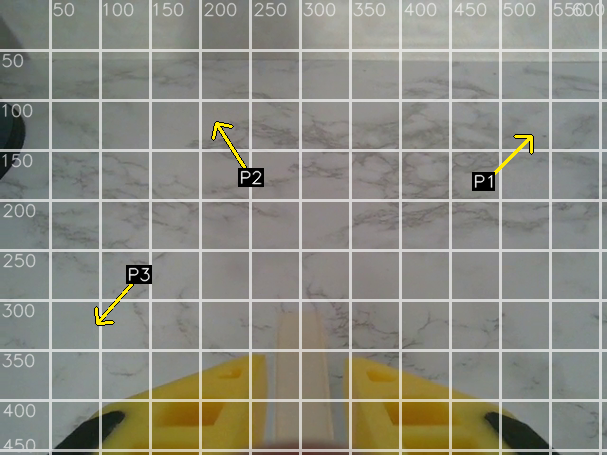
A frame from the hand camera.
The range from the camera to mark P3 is 11 inches.
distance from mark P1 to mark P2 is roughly 13 inches
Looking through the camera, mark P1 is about 15 inches away.
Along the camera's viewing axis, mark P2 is 16 inches out.
